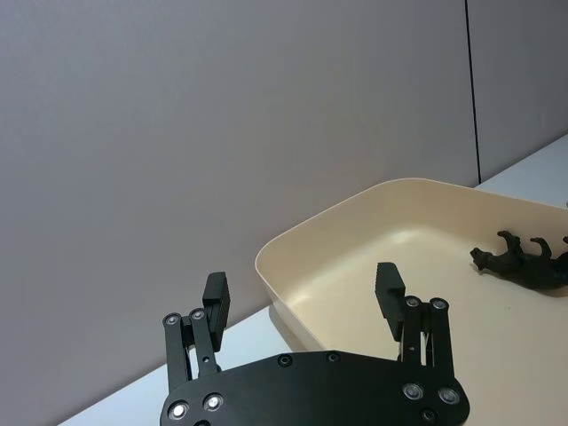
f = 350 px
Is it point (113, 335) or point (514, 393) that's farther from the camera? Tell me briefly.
Out of point (113, 335) and point (514, 393), the one further from the camera is point (113, 335).
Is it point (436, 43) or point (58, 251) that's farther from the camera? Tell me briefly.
Out of point (436, 43) and point (58, 251), the one further from the camera is point (436, 43).
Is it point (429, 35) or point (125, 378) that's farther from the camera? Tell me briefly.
Out of point (429, 35) and point (125, 378), the one further from the camera is point (429, 35).
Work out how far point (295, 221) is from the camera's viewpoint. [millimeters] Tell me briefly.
The camera is separated from point (295, 221) by 425 millimeters.
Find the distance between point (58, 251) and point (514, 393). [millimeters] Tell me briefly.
The actual distance between point (58, 251) and point (514, 393) is close to 388 millimeters.
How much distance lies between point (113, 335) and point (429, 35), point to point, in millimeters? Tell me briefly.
Measured point to point, point (113, 335) and point (429, 35) are 527 millimeters apart.
